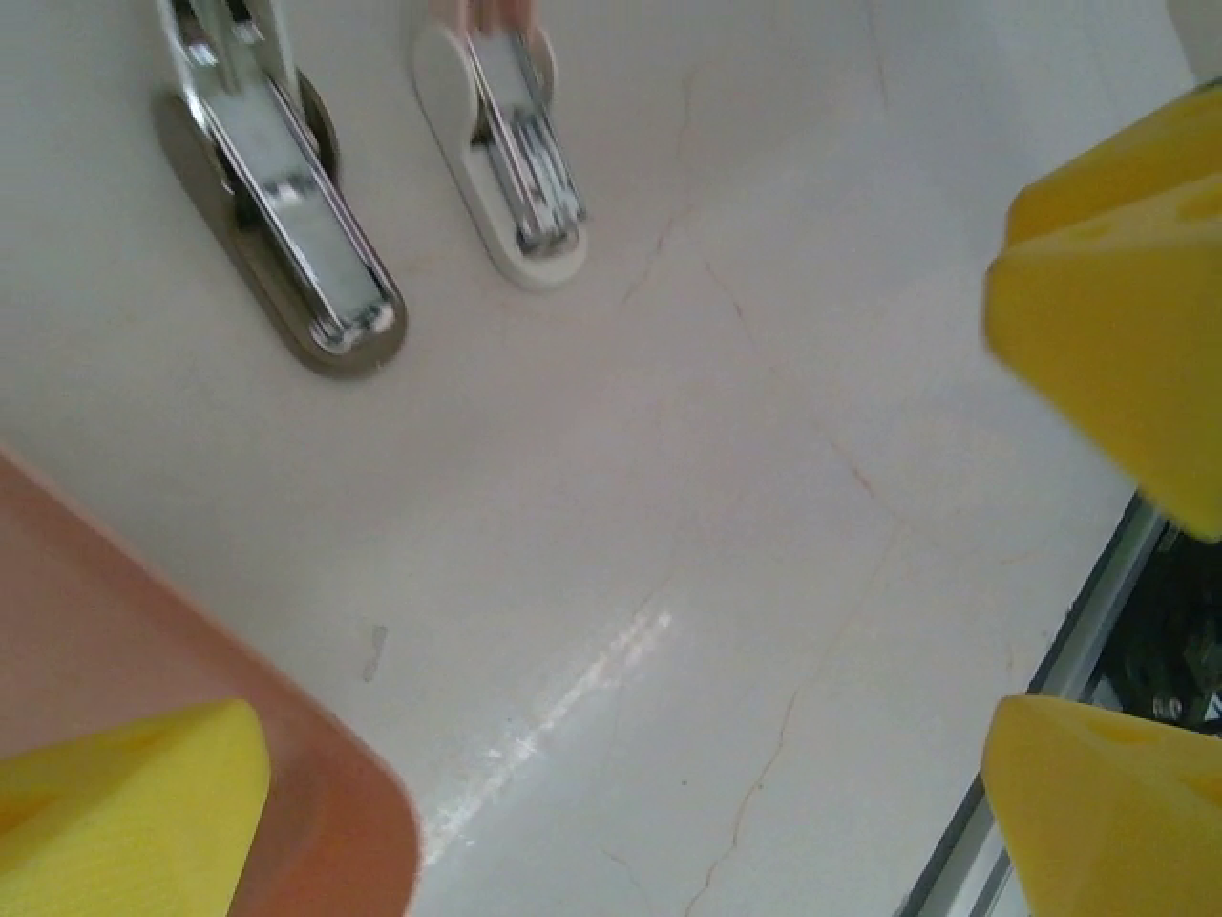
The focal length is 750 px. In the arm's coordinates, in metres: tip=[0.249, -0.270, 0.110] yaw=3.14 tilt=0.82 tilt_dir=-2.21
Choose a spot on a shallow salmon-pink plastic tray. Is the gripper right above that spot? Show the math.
Shallow salmon-pink plastic tray: pixel (104, 648)
Where the gripper would land: (404, 675)
Offset right in the image ≈ -0.059 m
Offset up in the image ≈ 0.009 m
Image right, in the arm's axes = (cos(yaw), sin(yaw)) = (cos(3.14), sin(3.14)) = (-1.000, 0.002)
Image up, in the arm's axes = (-sin(yaw), cos(yaw)) = (-0.002, -1.000)
Move = offset right × image right + offset up × image up = -0.059 × (-1.000, 0.002) + 0.009 × (-0.002, -1.000) = (0.059, -0.009) m
New position = tip + move = (0.249, -0.270) + (0.059, -0.009) = (0.308, -0.279) m
Length of the move = √(0.059² + (-0.009)²) = 0.060 m
Lined up (within 0.02 m)? 0.060 ≥ 0.02, so no
